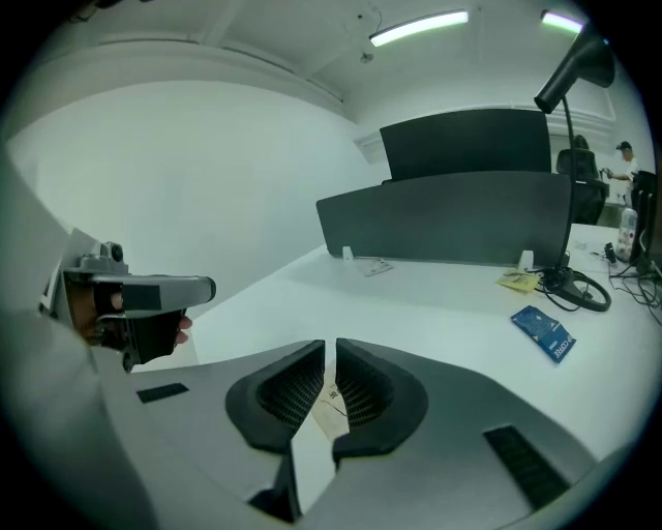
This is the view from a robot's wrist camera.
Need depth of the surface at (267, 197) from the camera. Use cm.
The range from the camera to the surface at (267, 197) is 136.4 centimeters.
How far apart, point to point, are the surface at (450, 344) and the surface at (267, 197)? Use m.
The 3D distance between the surface at (450, 344) and the surface at (267, 197) comes to 1.594 meters.
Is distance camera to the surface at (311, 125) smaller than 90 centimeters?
no
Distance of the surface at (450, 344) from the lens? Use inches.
The surface at (450, 344) sits 7.8 inches from the camera.
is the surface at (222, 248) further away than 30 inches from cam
yes
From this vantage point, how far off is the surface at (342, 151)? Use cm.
Looking through the camera, the surface at (342, 151) is about 227.7 centimeters away.
